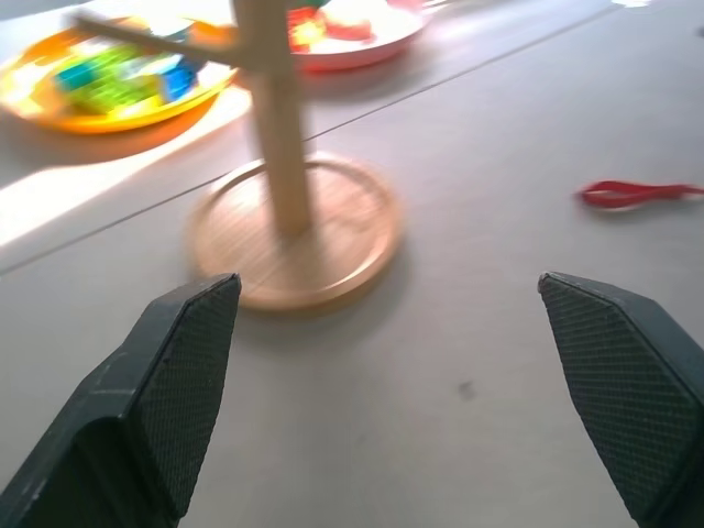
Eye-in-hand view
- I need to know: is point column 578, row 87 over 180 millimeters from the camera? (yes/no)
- Yes
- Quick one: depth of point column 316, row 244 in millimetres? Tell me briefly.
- Point column 316, row 244 sits about 239 millimeters away.
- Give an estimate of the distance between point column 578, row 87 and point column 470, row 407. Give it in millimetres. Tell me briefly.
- roughly 316 millimeters
